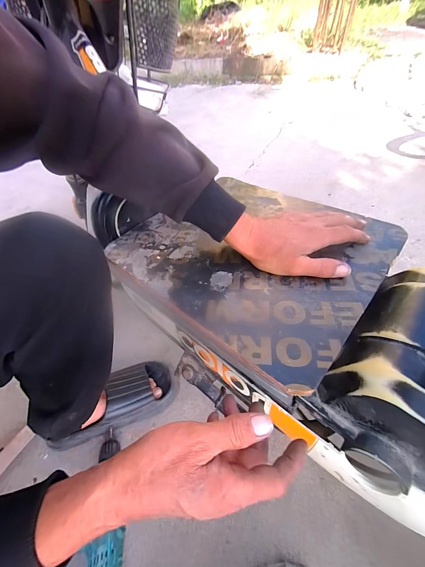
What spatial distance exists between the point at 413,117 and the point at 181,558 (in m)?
2.271

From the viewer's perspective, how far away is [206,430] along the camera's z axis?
0.190m

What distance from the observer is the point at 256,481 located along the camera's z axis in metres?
0.186

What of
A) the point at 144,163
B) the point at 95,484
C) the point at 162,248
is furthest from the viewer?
the point at 162,248

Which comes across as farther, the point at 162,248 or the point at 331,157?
the point at 331,157

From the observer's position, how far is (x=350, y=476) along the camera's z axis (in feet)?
0.820

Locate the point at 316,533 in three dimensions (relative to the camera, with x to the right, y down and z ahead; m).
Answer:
(0.171, 0.409, 0.406)

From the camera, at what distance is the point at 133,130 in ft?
0.816

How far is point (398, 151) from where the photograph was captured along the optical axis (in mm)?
1291

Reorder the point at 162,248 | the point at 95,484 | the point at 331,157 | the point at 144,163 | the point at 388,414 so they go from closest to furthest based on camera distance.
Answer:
the point at 95,484
the point at 388,414
the point at 144,163
the point at 162,248
the point at 331,157

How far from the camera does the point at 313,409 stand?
0.840ft

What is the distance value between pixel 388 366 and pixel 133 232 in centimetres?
37.3

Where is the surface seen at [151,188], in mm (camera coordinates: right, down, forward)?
(-68, -106, 277)

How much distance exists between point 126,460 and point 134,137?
28.6cm

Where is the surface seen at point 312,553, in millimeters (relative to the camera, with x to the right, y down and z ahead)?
(158, 426, 391)

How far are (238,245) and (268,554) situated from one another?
19.18 inches

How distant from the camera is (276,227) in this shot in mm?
309

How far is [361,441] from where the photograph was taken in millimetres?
228

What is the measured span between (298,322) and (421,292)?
12.5cm

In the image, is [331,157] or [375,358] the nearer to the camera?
[375,358]

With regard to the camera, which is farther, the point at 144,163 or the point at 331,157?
the point at 331,157

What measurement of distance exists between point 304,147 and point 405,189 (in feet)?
1.880

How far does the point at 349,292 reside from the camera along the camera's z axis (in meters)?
0.281
